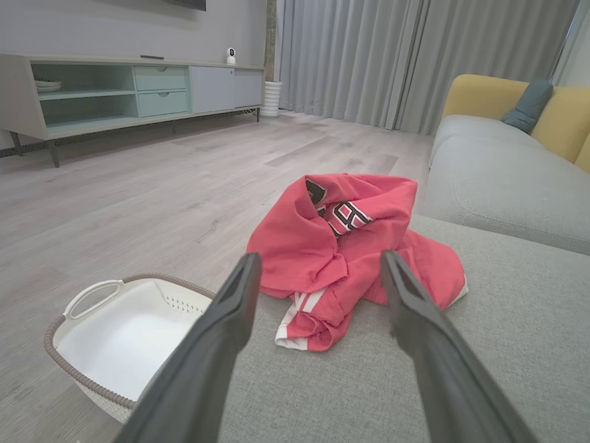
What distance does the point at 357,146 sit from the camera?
8.489 feet

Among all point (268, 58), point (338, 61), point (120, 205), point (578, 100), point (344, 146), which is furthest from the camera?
point (338, 61)

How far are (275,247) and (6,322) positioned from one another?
806mm

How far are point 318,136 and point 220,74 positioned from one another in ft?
3.101

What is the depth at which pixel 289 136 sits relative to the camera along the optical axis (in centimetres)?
267.2

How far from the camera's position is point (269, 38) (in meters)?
3.159

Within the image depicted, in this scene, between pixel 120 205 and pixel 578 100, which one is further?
pixel 578 100

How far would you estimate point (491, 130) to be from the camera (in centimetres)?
170.5

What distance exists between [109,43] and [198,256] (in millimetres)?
1829

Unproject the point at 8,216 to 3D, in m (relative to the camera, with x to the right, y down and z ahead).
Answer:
(-1.062, -0.019, 1.151)

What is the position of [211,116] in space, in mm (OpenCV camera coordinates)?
(-823, -1043, 3100)

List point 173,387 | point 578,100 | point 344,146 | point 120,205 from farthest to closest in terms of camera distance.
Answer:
point 344,146 → point 578,100 → point 120,205 → point 173,387

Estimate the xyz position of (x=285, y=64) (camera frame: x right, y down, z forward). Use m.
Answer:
(-0.114, -1.996, 3.900)

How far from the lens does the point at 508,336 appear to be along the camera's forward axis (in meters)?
0.254

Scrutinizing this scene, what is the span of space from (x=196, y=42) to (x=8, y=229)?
7.139 feet

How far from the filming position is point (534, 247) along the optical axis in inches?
16.70

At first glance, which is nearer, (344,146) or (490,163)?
(490,163)

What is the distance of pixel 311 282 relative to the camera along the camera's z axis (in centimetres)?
27.3

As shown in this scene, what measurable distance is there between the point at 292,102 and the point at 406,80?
1.460 metres

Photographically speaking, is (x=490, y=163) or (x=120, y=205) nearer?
(x=490, y=163)

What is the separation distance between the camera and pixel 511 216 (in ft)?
1.989

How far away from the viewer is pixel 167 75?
6.644 feet

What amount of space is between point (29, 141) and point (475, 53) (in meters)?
3.839
